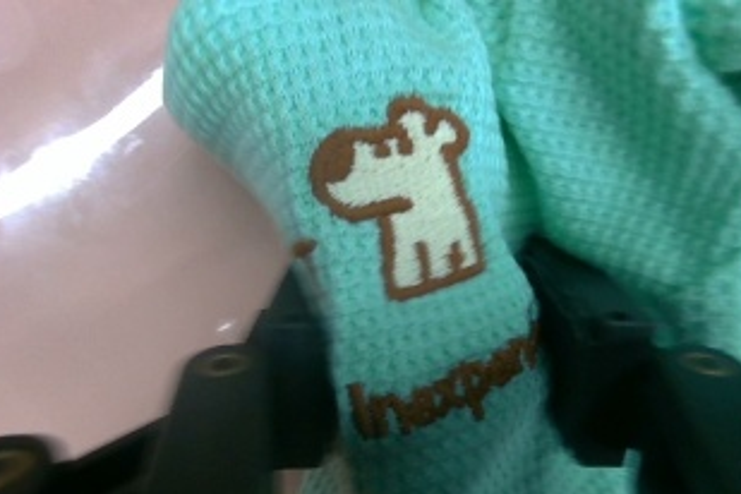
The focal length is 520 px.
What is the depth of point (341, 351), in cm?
7.3
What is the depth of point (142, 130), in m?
0.104
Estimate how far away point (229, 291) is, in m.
0.109
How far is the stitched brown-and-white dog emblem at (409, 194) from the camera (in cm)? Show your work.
Real size: about 2.5 cm
Edge pixels: (373, 127), (456, 281)
Size in pixels = sqrt((456 - 373)^2 + (281 - 127)^2) = 175 px
Distance from the camera = focal length * real size / size in pixels = 520 * 2.5 / 175 = 7.4 cm
